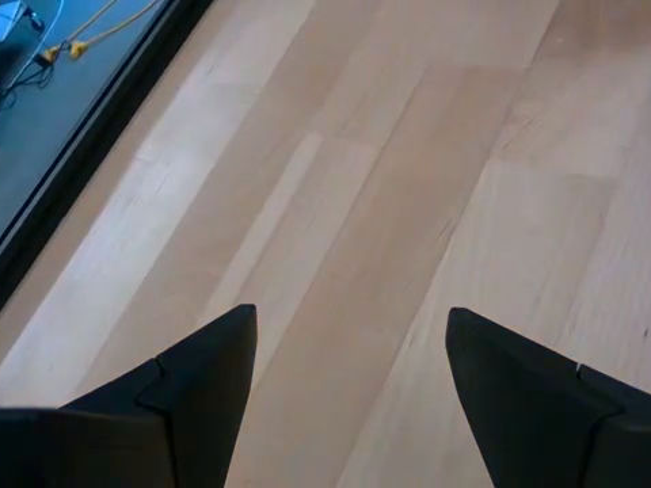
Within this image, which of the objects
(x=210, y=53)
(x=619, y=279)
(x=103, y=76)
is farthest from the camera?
(x=103, y=76)

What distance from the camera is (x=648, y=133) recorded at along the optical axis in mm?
167

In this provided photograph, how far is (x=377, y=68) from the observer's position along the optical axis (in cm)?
23.5

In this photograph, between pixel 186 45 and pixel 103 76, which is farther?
pixel 103 76

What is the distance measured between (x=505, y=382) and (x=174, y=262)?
7.40 inches

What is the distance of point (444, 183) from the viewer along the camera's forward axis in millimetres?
190

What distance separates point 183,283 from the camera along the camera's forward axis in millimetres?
220

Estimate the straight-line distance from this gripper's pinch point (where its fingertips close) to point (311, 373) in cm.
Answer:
7.3

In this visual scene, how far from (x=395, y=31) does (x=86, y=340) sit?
237 millimetres

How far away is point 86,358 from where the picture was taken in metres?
0.223

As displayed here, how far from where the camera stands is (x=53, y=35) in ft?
8.499

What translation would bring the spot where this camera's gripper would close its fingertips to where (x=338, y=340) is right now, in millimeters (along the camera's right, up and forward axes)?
(-1, -19, 67)

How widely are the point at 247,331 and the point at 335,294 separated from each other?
9.6cm

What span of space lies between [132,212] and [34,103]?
2628 millimetres

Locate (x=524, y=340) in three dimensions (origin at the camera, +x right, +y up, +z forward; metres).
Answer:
(0.039, -0.019, 0.087)

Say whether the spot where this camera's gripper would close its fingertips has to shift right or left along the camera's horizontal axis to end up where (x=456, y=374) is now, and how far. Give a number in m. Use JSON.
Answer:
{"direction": "right", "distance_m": 0.024}

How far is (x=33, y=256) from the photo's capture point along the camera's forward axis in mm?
276

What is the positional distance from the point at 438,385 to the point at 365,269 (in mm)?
55

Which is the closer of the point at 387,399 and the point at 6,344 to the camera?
the point at 387,399

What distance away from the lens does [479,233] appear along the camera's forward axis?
17.4 cm

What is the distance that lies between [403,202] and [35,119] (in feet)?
8.679

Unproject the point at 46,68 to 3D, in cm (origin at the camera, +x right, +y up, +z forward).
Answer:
(-160.1, 100.9, 245.0)

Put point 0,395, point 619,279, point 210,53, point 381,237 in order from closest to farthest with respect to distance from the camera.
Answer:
point 619,279, point 381,237, point 0,395, point 210,53

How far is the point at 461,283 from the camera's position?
16.8 centimetres

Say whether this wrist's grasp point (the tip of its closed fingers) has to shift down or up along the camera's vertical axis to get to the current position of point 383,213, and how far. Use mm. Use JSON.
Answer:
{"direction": "up", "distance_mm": 34}

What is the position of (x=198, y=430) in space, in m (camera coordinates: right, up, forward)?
(-0.020, -0.029, 0.068)

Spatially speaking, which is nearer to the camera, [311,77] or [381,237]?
[381,237]
